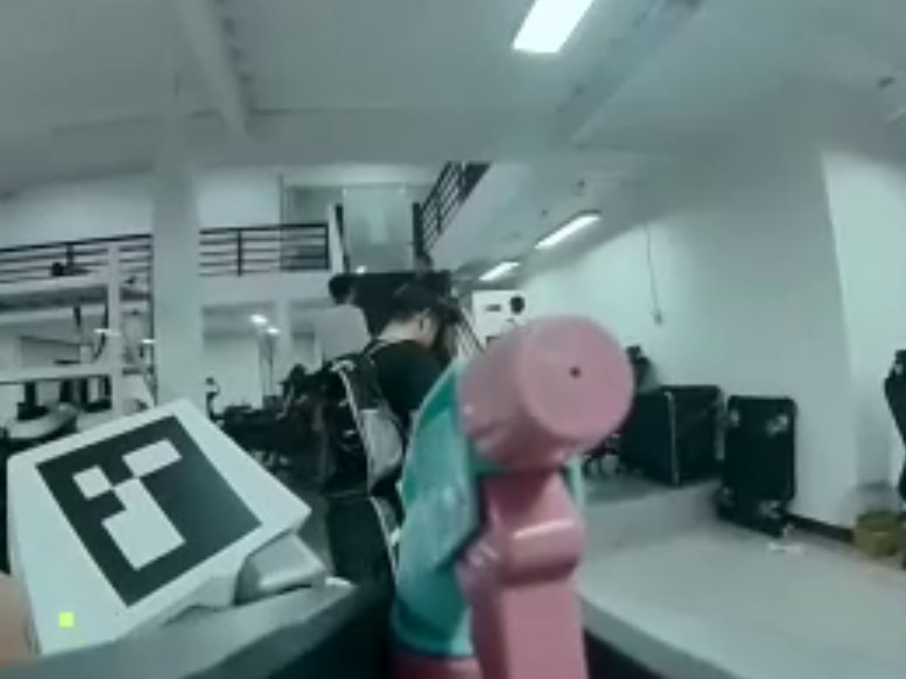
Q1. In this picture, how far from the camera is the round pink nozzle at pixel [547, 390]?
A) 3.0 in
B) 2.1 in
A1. A) 3.0 in

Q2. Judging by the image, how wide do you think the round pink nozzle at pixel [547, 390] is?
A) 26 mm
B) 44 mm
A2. A) 26 mm

